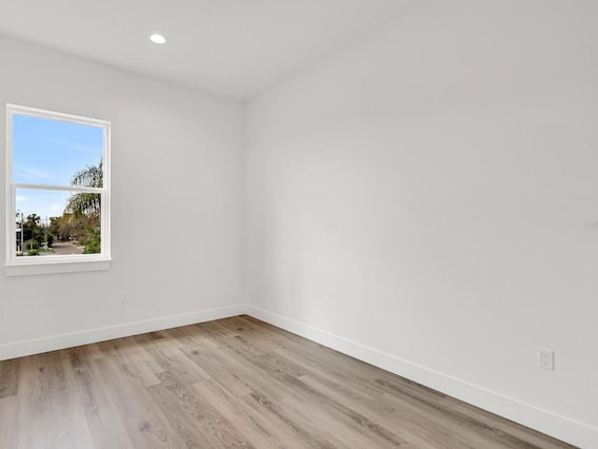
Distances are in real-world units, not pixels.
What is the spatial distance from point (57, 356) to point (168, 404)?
1.52 m

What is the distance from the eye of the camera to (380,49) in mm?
2950

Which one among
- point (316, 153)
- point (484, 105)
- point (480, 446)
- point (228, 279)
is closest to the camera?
point (480, 446)

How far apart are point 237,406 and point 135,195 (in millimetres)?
2516

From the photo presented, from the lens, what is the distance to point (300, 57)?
11.4 ft

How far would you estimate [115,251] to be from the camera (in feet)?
11.7

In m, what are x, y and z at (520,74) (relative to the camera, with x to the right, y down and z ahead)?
(1.36, -0.92, 2.15)

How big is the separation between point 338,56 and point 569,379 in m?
3.05

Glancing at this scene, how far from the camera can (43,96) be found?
3.15 meters

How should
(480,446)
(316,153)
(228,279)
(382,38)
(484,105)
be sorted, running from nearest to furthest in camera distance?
1. (480,446)
2. (484,105)
3. (382,38)
4. (316,153)
5. (228,279)

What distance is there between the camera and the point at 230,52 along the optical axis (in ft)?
10.9

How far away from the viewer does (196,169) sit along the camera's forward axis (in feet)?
13.8

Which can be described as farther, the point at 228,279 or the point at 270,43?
the point at 228,279

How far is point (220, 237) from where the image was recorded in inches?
174

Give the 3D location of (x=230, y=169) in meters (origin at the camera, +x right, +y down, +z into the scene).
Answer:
(-0.92, -0.73, 4.52)

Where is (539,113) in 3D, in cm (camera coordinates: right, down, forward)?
(142, -66, 208)

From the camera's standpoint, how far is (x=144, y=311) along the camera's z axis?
378 cm

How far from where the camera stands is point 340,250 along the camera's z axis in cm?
332

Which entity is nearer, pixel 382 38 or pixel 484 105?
pixel 484 105

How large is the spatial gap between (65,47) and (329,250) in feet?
10.4

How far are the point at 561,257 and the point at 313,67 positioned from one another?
2788 mm

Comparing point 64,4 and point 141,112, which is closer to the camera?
point 64,4

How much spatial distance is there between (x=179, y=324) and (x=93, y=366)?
1.20m
